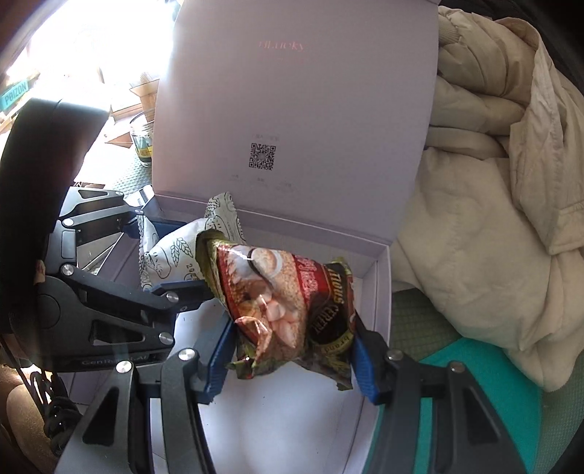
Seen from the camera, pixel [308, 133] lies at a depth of 13.9cm.
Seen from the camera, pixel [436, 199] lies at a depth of 15.9cm.
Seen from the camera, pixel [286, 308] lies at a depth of 8.1cm.
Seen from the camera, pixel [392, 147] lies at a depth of 13.1cm.
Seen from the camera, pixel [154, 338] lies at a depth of 8.4cm.
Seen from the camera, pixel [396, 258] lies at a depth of 17.7cm.
